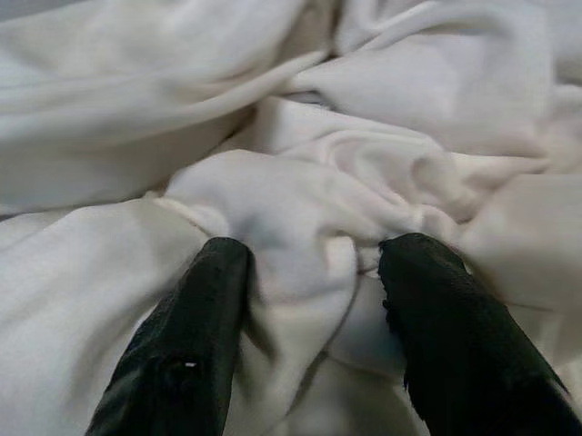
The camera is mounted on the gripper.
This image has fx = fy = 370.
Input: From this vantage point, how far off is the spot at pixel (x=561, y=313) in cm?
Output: 8.8
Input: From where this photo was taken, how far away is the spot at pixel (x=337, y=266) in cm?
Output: 9.0
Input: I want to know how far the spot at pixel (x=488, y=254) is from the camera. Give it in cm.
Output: 8.9
